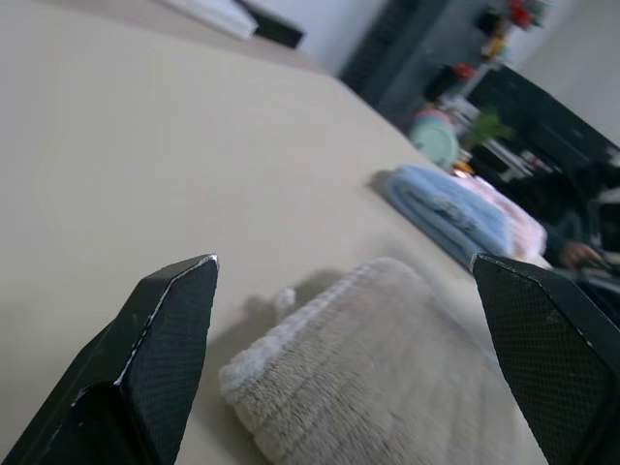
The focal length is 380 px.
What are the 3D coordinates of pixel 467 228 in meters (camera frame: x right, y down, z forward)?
(0.178, -0.007, 0.428)

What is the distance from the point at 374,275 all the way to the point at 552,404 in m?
0.166

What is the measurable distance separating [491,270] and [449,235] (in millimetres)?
358

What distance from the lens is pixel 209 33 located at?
0.545m

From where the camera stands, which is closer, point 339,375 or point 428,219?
point 339,375

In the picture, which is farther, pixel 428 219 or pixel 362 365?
pixel 428 219

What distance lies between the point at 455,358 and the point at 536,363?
15.3cm

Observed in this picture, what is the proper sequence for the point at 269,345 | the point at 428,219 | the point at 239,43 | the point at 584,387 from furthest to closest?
the point at 239,43, the point at 428,219, the point at 269,345, the point at 584,387

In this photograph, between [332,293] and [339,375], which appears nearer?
[339,375]

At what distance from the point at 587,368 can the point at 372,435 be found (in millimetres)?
99

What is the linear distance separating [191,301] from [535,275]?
2.86 inches

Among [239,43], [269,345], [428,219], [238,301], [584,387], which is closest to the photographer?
[584,387]

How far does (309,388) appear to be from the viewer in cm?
14.3

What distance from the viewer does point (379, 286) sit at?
227mm

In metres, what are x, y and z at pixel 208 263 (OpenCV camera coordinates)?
(-0.025, 0.007, 0.095)

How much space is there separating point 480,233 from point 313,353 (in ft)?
1.094

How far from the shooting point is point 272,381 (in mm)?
139

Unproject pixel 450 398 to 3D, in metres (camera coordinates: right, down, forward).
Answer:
(0.069, 0.080, 0.185)

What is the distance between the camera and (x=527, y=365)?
0.076 meters

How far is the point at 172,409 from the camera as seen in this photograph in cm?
7.0

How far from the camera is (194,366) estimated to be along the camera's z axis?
0.083m

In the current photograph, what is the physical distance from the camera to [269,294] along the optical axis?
205 millimetres

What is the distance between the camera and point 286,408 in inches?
5.31
